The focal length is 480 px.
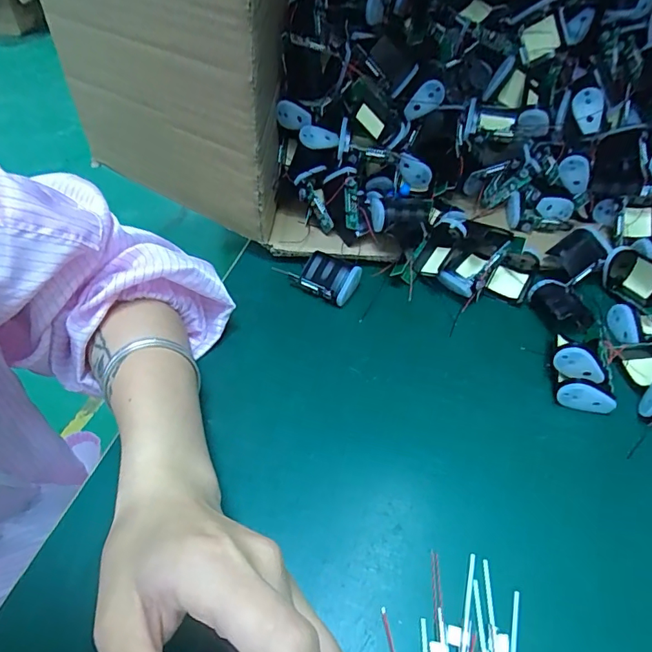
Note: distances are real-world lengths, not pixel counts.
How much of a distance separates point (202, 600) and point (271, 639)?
26mm

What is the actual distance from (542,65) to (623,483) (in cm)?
35.6

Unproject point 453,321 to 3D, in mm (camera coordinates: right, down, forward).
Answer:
(99, -1, 384)

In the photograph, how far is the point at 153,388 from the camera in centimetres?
26.0

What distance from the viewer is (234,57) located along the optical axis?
32.3cm

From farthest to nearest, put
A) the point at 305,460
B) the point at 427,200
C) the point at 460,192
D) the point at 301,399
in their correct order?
the point at 460,192
the point at 427,200
the point at 301,399
the point at 305,460

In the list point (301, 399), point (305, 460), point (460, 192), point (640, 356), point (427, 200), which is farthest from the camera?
point (460, 192)

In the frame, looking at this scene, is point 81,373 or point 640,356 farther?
point 640,356

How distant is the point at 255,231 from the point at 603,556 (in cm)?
33.2

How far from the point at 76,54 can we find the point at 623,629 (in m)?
0.556

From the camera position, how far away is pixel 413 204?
16.02 inches

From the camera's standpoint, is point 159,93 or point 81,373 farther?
point 159,93

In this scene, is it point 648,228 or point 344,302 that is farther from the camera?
point 648,228

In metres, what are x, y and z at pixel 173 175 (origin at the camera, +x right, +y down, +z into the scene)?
(-0.136, -0.130, 0.430)

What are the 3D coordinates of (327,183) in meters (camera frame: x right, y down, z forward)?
(0.000, -0.122, 0.434)

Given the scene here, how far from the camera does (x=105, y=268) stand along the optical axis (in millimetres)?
303

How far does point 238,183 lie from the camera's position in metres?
0.384

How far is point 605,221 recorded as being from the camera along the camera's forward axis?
0.450 metres

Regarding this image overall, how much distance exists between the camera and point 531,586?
249 mm

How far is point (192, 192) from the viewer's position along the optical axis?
431 millimetres

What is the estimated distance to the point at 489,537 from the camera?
0.263 metres

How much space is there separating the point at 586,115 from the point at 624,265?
13.1 cm

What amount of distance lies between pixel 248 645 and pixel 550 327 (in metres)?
0.329
